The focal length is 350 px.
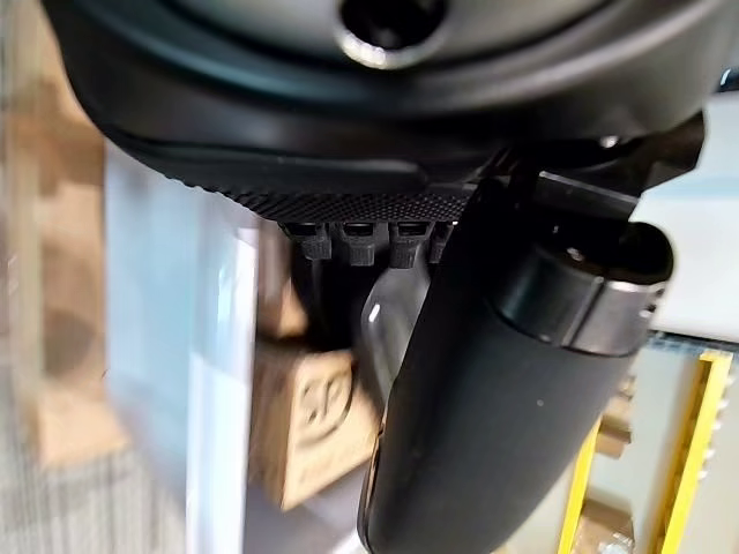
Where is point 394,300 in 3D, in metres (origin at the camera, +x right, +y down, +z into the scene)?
(0.006, 0.010, 0.349)

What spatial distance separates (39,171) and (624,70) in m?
0.53

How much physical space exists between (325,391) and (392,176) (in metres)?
0.33

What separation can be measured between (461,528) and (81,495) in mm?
787

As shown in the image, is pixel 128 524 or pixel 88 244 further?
pixel 128 524

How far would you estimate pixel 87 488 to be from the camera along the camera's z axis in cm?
58.4

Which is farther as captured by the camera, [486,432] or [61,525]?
[61,525]

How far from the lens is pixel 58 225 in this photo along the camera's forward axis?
0.38m

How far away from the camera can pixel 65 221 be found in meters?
0.38

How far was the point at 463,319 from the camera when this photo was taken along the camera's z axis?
0.200ft

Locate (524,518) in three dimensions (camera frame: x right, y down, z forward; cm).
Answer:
(2.9, 4.8, 7.4)

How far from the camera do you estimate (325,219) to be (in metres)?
0.10

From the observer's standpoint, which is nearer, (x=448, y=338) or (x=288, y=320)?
(x=448, y=338)

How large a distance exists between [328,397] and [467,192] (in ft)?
1.06

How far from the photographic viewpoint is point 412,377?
0.238 feet

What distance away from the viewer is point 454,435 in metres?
0.07

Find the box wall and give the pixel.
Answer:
[221, 382]

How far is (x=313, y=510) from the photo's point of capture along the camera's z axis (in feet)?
1.16
